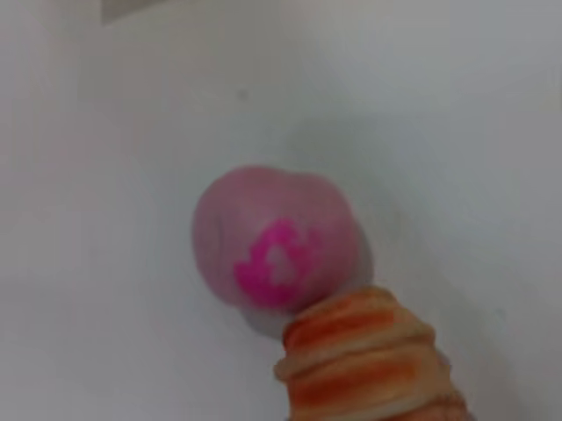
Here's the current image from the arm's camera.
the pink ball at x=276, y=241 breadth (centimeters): 6
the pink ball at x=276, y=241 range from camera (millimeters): 179
